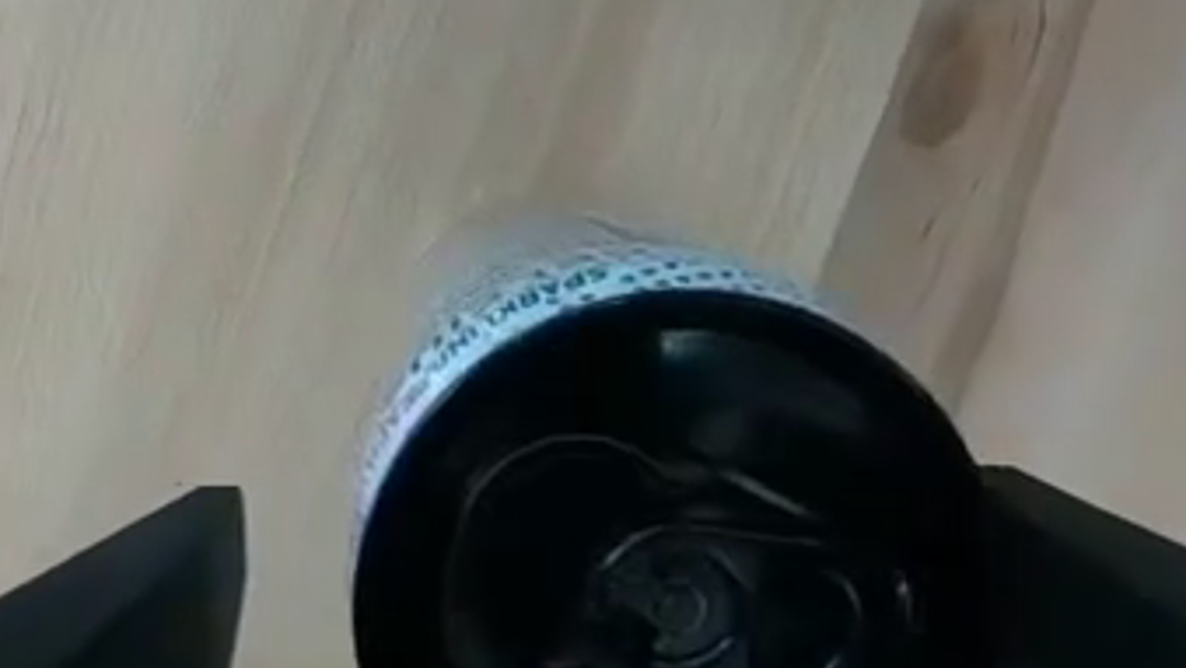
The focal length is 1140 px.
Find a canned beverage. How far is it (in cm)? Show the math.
Position in the image: (676, 652)
Endpoints: (363, 494), (983, 666)
Size in pixels = √((983 − 363)² + (666 − 494)²) = 643 px
True size ≈ 5.5 cm
Distance from the camera = focal length × true size / size in pixels = 1140 × 5.5 / 643 = 9.8 cm
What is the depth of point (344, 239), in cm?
24.4
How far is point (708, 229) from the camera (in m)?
0.245
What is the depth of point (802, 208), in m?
0.245
